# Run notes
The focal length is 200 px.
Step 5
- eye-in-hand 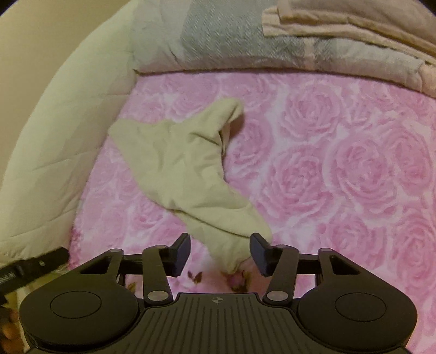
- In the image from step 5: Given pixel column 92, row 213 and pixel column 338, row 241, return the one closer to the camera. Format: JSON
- {"result": "pixel column 338, row 241"}
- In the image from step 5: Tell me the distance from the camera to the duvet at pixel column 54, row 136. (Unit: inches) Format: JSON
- {"result_in": 16.1}
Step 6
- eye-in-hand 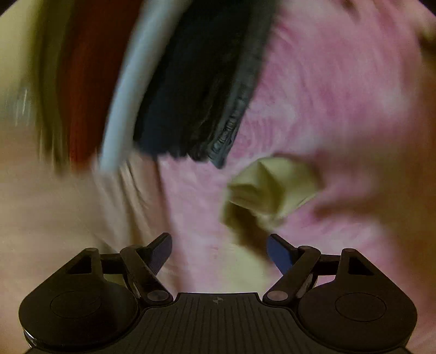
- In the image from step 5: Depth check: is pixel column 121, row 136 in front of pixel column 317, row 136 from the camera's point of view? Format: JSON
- {"result": false}
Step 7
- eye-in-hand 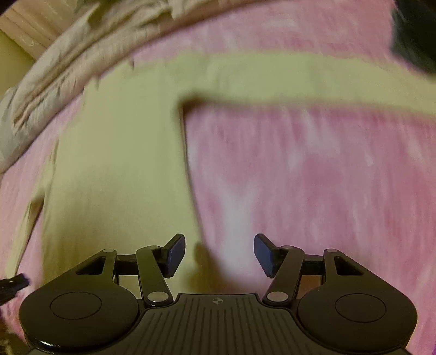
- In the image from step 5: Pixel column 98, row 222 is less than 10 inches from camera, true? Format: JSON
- {"result": false}
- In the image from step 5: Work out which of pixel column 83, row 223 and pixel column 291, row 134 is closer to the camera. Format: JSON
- {"result": "pixel column 291, row 134"}
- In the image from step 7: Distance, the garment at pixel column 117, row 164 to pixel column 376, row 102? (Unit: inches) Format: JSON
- {"result_in": 13.6}
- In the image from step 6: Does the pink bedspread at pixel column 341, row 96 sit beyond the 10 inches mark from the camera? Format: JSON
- {"result": false}
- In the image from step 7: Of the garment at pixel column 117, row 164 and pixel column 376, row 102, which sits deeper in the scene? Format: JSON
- {"result": "garment at pixel column 117, row 164"}
